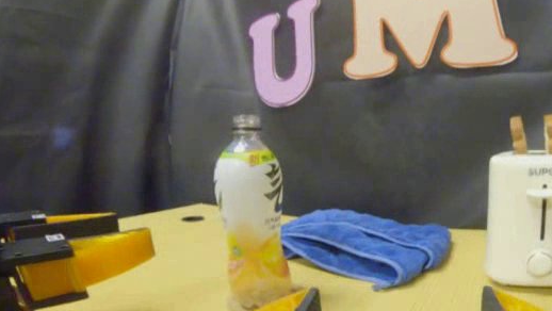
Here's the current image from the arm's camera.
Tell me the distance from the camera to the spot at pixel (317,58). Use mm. It's about 803 mm away.
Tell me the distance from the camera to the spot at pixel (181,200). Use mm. It's about 1171 mm away.
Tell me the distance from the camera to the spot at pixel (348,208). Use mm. It's about 766 mm away.
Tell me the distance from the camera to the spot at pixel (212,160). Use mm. It's about 1039 mm away.
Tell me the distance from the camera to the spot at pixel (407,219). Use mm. It's about 671 mm away.
